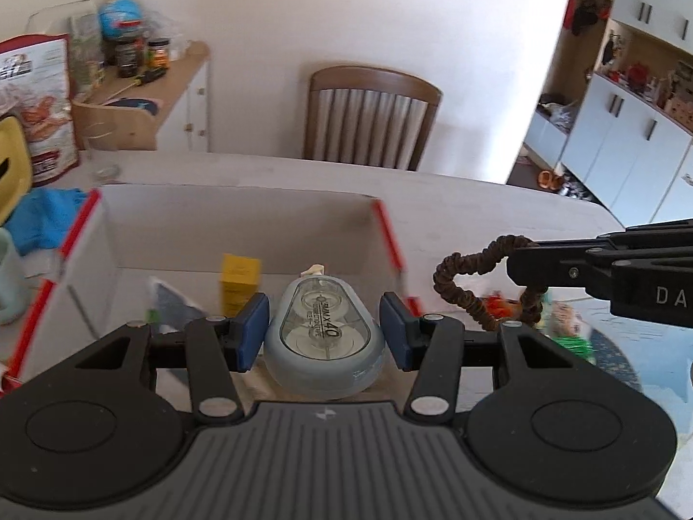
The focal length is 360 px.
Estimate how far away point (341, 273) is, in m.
0.397
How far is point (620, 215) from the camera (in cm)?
181.6
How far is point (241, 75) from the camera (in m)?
1.101
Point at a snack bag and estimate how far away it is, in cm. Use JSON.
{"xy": [34, 105], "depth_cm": 37.7}
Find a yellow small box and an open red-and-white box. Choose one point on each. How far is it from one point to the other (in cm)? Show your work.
Yellow small box: at (239, 288), depth ≈ 28.9 cm
Open red-and-white box: at (242, 230), depth ≈ 34.9 cm
Gap across the image ≈ 4.6 cm
Depth gap = 34.9 - 28.9 = 6.0 cm
Straight-line distance = √(gap across the image² + depth gap²) = √(4.6² + 6.0²) = 7.6 cm
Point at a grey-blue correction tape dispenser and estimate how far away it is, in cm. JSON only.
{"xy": [324, 341], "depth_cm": 13.2}
